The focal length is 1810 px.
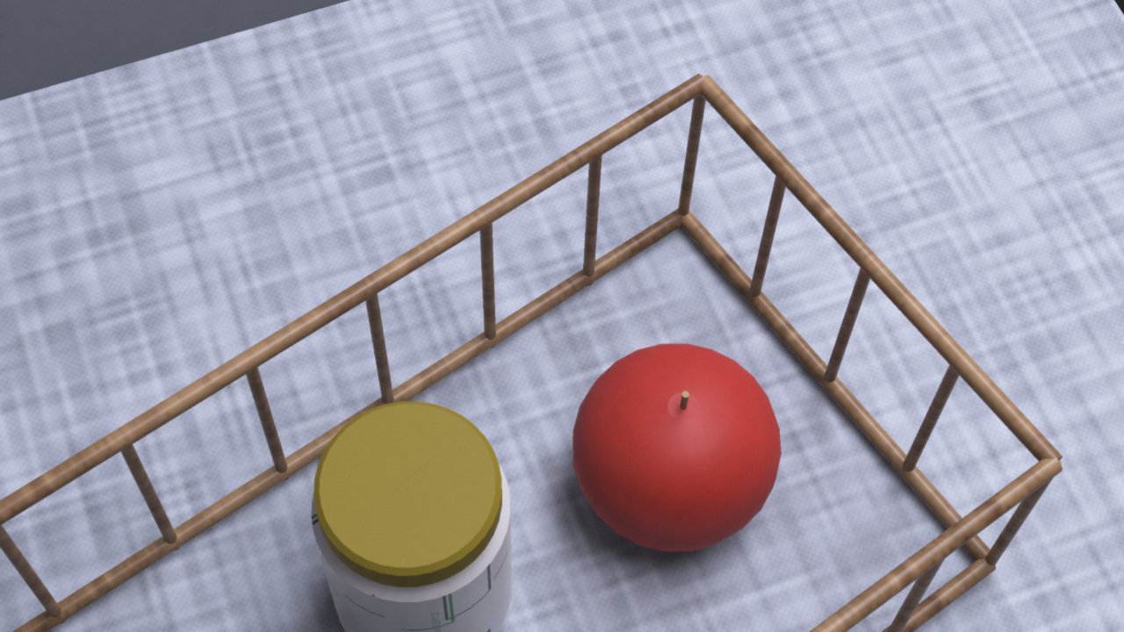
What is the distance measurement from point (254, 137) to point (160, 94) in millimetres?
47

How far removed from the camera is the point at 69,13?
126.0 centimetres

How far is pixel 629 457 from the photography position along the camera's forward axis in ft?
2.088

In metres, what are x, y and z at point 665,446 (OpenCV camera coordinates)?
(0.036, 0.046, 0.633)

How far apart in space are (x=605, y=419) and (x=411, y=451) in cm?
8.4

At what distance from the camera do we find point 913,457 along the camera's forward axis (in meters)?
0.685

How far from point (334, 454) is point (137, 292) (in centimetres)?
18.3

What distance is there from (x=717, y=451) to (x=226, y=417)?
201 millimetres

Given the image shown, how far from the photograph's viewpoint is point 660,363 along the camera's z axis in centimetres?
65.1

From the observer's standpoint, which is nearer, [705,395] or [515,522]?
[705,395]

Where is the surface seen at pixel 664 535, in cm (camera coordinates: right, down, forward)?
(3.6, 7.8, 64.6)

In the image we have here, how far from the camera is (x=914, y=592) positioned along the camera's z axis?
62.1cm

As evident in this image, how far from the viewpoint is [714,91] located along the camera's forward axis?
0.661m

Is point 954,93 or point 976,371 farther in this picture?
point 954,93

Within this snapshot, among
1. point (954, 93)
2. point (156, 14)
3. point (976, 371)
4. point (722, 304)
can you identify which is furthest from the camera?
point (156, 14)

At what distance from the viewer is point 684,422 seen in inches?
25.01

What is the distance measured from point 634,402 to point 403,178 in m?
0.176

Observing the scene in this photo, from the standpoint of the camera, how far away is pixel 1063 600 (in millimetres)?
681

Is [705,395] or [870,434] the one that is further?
[870,434]

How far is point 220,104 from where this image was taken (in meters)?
0.779

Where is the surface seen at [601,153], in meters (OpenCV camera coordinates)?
(0.014, -0.058, 0.651)

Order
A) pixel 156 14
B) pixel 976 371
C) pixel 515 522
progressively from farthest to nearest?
1. pixel 156 14
2. pixel 515 522
3. pixel 976 371

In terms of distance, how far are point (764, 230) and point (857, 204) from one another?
90 millimetres
